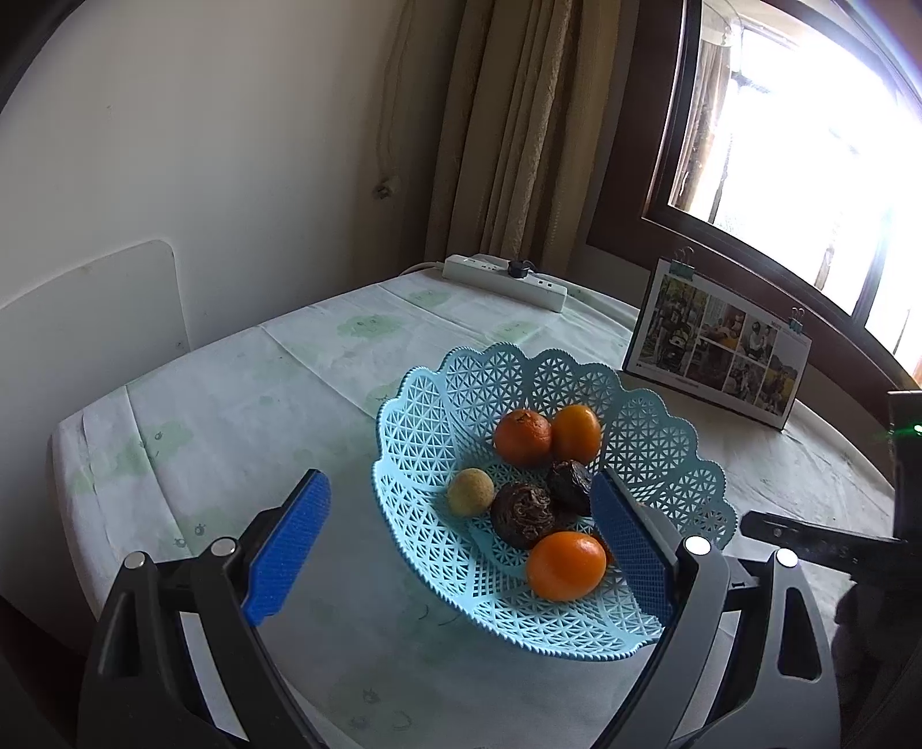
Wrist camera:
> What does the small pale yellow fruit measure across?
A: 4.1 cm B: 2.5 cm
B: 2.5 cm
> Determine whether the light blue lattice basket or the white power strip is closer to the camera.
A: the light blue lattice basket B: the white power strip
A: the light blue lattice basket
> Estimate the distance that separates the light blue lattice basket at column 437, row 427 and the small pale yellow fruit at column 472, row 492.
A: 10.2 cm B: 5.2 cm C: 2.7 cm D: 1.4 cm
B: 5.2 cm
